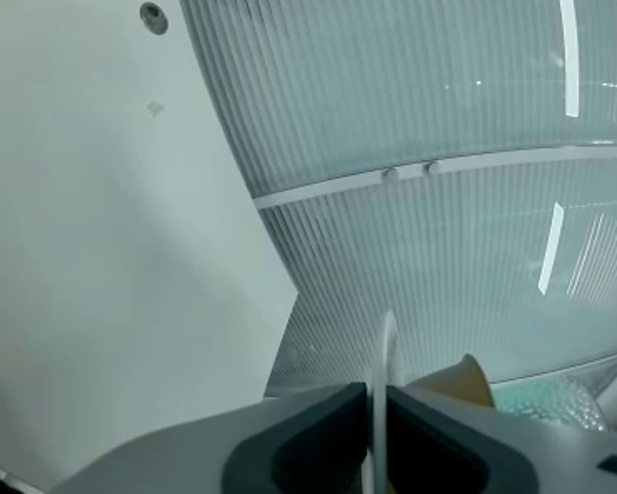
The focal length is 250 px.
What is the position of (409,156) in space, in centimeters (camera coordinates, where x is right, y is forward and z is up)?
(22.7, 54.3, 21.9)

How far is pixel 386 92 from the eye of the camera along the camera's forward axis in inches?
19.14

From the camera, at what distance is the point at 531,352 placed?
78.3 cm

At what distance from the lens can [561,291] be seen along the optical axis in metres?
0.597

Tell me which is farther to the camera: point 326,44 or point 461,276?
point 461,276

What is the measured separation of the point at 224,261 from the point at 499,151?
0.656 metres

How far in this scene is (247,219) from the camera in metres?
0.593

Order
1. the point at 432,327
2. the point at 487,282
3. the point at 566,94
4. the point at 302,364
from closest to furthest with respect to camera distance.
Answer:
the point at 566,94 → the point at 487,282 → the point at 432,327 → the point at 302,364

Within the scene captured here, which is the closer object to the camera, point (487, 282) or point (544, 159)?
point (544, 159)

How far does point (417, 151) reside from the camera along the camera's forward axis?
0.532 metres

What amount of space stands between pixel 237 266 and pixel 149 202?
8.71 inches

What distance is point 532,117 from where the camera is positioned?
40.1 centimetres

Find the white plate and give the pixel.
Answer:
(386, 346)

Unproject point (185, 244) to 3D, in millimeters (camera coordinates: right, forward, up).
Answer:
(-205, 421, 6)

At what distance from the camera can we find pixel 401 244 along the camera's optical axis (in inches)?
26.49

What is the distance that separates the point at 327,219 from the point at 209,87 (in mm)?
449

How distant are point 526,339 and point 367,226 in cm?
85.6

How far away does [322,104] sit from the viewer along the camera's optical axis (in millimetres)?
537
